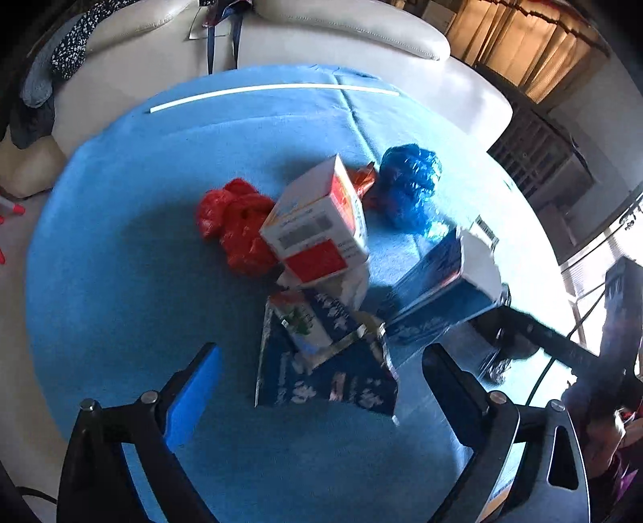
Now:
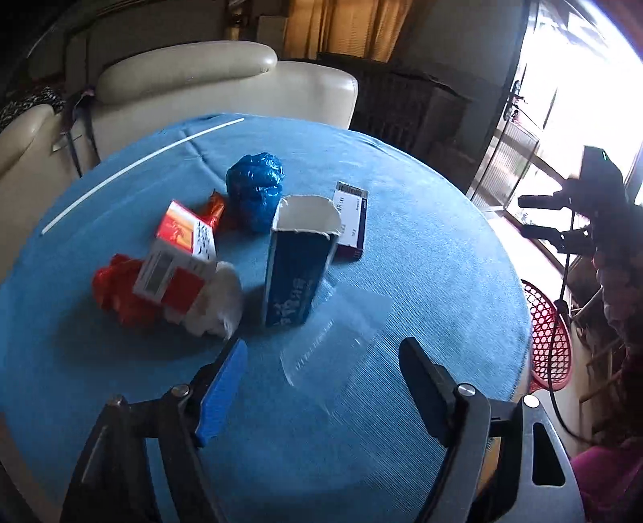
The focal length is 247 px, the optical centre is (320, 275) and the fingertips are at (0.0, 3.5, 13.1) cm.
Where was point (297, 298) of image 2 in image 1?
[422, 329]
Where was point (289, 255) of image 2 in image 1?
[454, 299]
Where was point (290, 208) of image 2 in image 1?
[468, 251]
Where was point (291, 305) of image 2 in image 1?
[411, 331]
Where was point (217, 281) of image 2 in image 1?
[357, 272]
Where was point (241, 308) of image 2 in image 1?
[360, 304]
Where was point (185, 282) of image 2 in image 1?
[326, 256]
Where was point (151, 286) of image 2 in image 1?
[285, 240]
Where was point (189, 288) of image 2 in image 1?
[326, 264]
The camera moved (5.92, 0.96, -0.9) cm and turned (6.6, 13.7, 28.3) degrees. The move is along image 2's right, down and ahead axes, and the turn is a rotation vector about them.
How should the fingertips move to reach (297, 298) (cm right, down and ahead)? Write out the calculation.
Match in image 1: (422, 329)
Lens distortion: too large to triangulate
Estimated depth ≈ 16.6 cm
Right of the camera = (x - centre x) × depth / focal length = (297 - 320) × 16.6 / 247 = -1.5 cm
Down from the camera = (y - centre y) × depth / focal length = (298 - 275) × 16.6 / 247 = 1.5 cm
From the fingertips = (right, down, depth) - fingertips = (-1.5, 1.5, 16.6) - (0.0, 3.5, 13.1) = (-1.5, -2.0, 3.5) cm
Would the fingertips close on that exact spot? no
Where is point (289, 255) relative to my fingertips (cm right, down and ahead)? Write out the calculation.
Match in image 1: (454, 299)
Lens distortion: too large to triangulate
Estimated depth ≈ 13.7 cm
Right of the camera = (x - centre x) × depth / focal length = (289 - 320) × 13.7 / 247 = -1.7 cm
Down from the camera = (y - centre y) × depth / focal length = (255 - 275) × 13.7 / 247 = -1.1 cm
From the fingertips = (right, down, depth) - fingertips = (-1.7, -1.1, 13.7) - (0.0, 3.5, 13.1) = (-1.7, -4.6, 0.6) cm
Would the fingertips close on that exact spot? no
